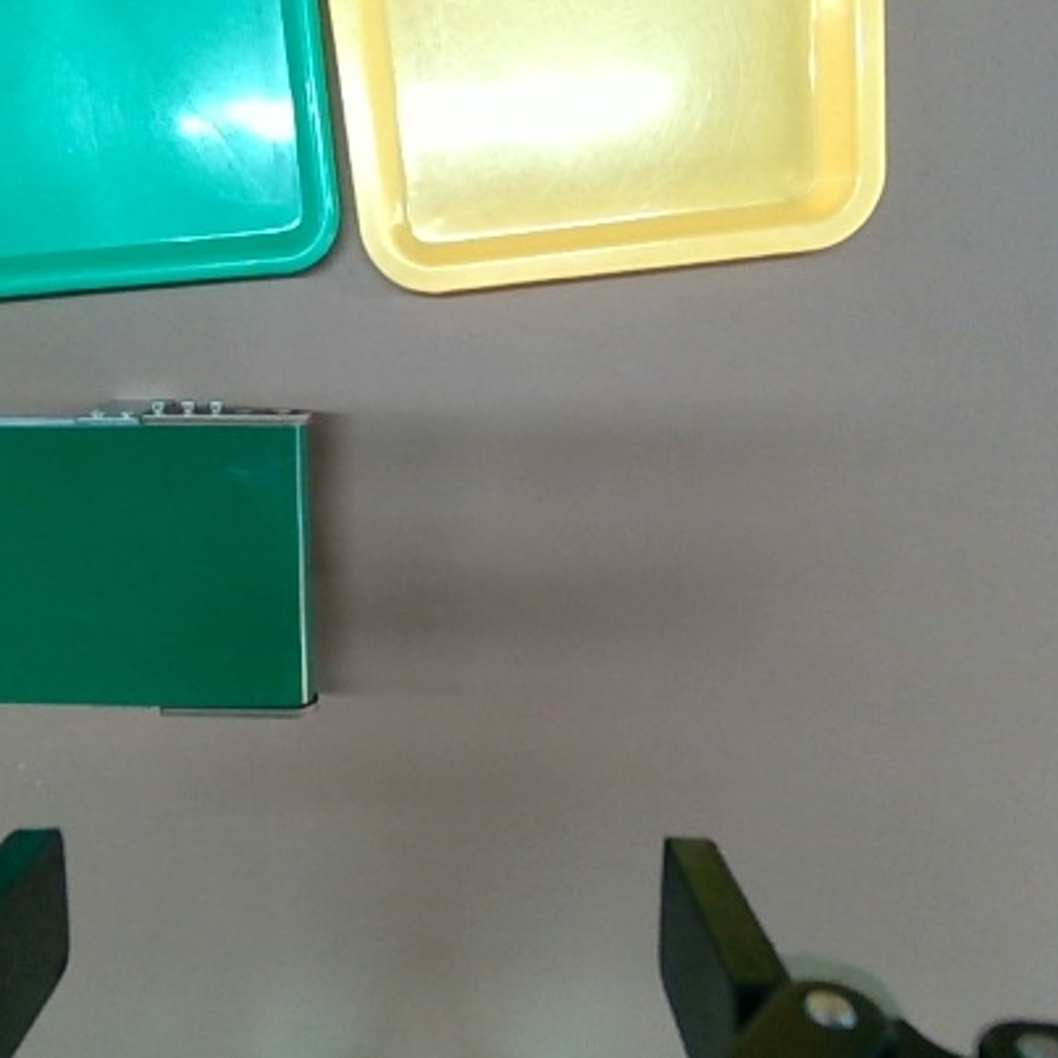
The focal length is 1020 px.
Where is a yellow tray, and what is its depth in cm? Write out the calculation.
Location: (610, 61)
Edge pixels: (340, 76), (883, 69)
Span in the image = sqrt((883 - 340)**2 + (76 - 69)**2) = 543 px
True span ~ 26.9 cm
Distance = focal length * true span / span in the image = 1020 * 26.9 / 543 = 50.5 cm
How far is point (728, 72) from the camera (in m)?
0.518
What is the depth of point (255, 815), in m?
0.625
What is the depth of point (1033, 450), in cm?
55.9
